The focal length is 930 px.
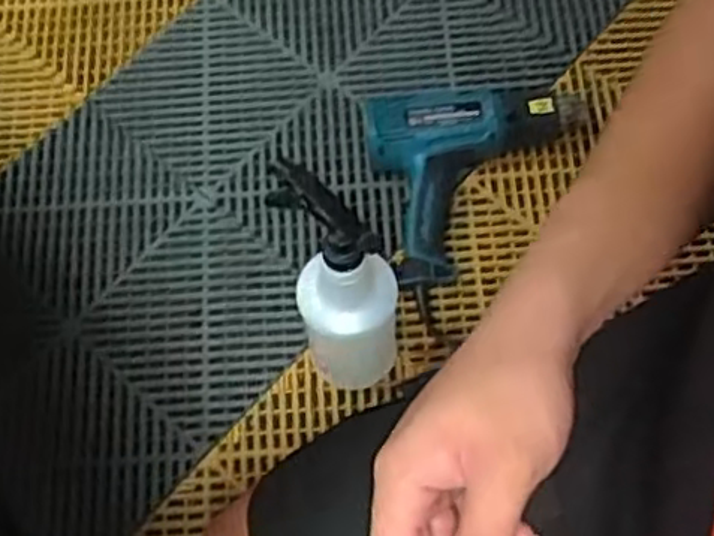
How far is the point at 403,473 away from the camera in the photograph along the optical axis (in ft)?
1.287

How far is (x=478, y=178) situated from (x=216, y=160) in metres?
0.286

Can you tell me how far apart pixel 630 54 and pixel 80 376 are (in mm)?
692

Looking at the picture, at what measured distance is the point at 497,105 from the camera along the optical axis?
3.126 ft

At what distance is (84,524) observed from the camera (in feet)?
2.845

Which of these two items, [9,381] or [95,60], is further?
[95,60]

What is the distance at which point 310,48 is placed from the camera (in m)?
1.071

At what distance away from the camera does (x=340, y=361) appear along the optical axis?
0.921 metres

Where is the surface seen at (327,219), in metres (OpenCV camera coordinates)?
(-0.022, -0.035, 0.670)

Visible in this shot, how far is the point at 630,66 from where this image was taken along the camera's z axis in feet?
3.470

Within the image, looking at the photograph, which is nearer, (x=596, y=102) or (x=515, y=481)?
(x=515, y=481)

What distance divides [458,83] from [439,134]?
106 millimetres

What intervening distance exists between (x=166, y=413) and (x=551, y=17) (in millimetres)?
620

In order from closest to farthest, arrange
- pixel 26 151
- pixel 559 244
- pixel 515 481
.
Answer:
pixel 515 481 → pixel 559 244 → pixel 26 151

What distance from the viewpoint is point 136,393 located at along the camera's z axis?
0.922 m

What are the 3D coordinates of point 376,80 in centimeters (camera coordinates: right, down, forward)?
(2.2, -21.0, 104.7)

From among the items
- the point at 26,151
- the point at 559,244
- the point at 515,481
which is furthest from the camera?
the point at 26,151

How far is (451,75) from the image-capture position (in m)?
1.037

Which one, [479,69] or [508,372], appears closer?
[508,372]

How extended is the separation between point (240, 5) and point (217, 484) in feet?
1.844

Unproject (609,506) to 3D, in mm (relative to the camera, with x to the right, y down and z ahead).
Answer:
(142, 134, 529)

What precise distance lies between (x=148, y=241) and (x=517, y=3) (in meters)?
0.503

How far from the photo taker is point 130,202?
3.275 feet
